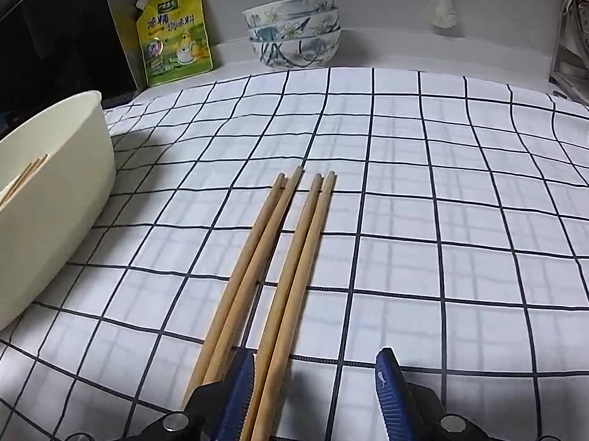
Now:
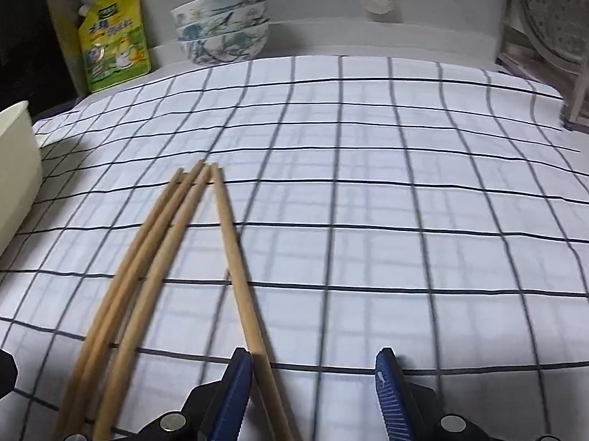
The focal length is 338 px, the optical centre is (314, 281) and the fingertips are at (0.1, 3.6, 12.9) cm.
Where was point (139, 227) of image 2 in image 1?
[248, 230]
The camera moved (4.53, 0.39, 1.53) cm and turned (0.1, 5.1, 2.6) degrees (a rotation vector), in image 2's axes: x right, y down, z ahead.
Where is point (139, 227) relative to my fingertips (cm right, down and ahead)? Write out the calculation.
Match in image 1: (248, 230)
Lens distortion: too large to triangulate
Depth by eye ≈ 18.5 cm
Right of the camera ≈ -10.7 cm
Down from the camera ≈ -3.3 cm
From the fingertips = (right, down, depth) − fingertips = (-10.7, -3.3, 18.5) − (0.1, 3.6, 12.9) = (-10.8, -6.9, 5.6) cm
Between the fingers? no
